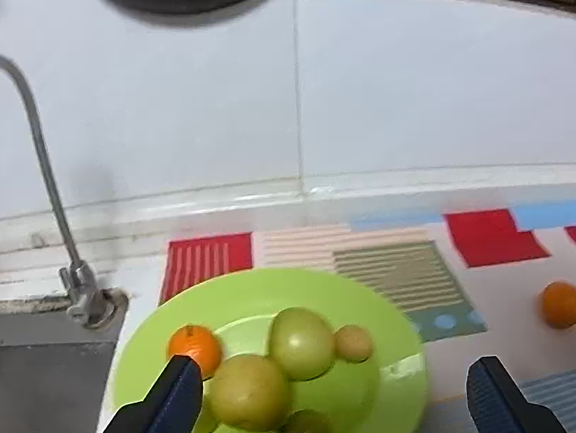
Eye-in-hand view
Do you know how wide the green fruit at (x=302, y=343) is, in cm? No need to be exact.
4 centimeters

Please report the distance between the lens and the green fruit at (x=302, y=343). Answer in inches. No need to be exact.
11 inches

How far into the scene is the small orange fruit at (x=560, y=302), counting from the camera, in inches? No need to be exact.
13 inches

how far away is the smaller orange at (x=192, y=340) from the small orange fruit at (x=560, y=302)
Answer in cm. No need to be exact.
29 centimeters

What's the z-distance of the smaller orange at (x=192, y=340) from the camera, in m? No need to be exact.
0.28 meters

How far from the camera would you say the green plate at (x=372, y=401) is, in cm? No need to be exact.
27 centimeters

